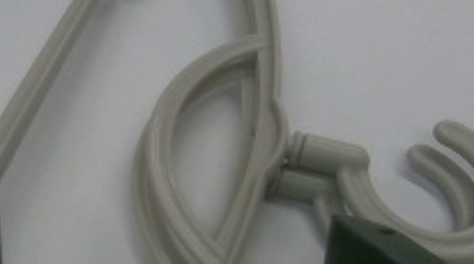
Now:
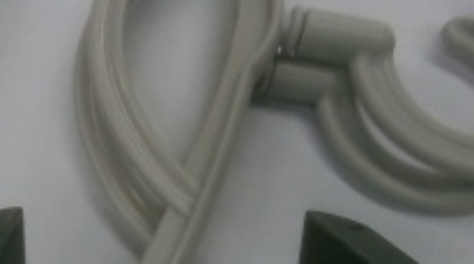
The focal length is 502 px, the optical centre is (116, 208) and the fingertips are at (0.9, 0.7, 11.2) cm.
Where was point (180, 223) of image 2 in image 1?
out of view
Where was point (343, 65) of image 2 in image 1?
[333, 175]
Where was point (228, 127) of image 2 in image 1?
[248, 213]
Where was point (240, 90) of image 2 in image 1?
[257, 187]
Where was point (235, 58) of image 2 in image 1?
[253, 164]
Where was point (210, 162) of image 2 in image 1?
[235, 237]
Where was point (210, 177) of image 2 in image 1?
[235, 248]
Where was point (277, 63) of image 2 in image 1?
[283, 170]
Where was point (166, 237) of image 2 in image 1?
out of view
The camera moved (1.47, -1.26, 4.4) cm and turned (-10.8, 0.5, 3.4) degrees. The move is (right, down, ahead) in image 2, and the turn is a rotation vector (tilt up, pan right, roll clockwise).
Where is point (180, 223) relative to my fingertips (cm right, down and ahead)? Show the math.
Same point in image 1: out of view, so can't triangulate
Estimated depth ≈ 12.7 cm
Right of the camera = (x - centre x) · depth / focal length = (180 - 116) · 12.7 / 502 = 1.6 cm
Down from the camera = (y - centre y) · depth / focal length = (223 - 208) · 12.7 / 502 = 0.4 cm
Offset = (right, down, depth) - fingertips = (1.6, 0.4, 12.7) - (0.9, 0.7, 11.2) = (0.7, -0.3, 1.5) cm
Between the fingers? maybe
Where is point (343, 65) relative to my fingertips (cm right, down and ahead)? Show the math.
Same point in image 1: (333, 175)
Lens distortion: small, but there's too little parallax to triangulate reliably
Estimated depth ≈ 13.8 cm
Right of the camera = (x - centre x) · depth / focal length = (343 - 116) · 13.8 / 502 = 6.2 cm
Down from the camera = (y - centre y) · depth / focal length = (65 - 208) · 13.8 / 502 = -3.9 cm
Offset = (right, down, depth) - fingertips = (6.2, -3.9, 13.8) - (0.9, 0.7, 11.2) = (5.3, -4.6, 2.6) cm
Between the fingers? no
